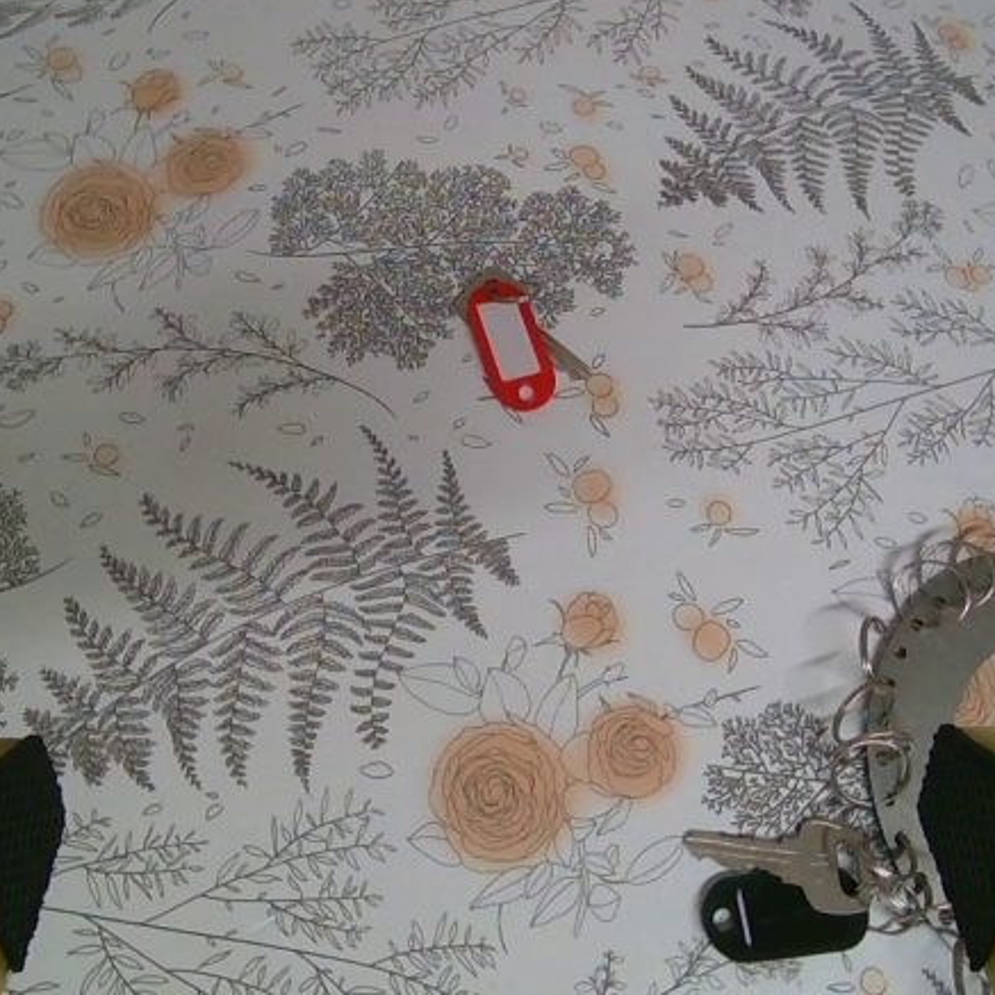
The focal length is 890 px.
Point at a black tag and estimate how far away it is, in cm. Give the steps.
Position in the image: (784, 900)
Endpoints: (700, 916), (866, 916)
Apparent span = 866 - 700 = 166 px
Physical span ≈ 4.8 cm
Distance from the camera = focal length × physical span / apparent span = 890 × 4.8 / 166 = 25.7 cm
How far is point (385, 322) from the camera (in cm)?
30.8
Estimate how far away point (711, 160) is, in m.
0.35
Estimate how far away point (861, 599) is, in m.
0.29
